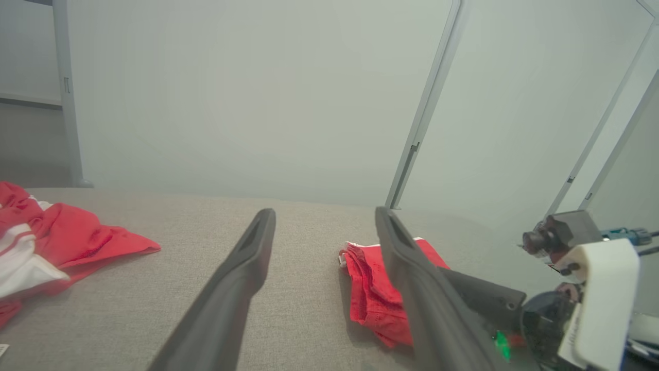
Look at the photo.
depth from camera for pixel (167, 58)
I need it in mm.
596 mm
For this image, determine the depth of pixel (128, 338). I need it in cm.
20.3 cm
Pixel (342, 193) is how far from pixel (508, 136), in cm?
70.7 cm
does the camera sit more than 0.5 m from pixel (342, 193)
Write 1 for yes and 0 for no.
1
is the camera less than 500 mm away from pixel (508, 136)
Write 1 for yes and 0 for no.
0
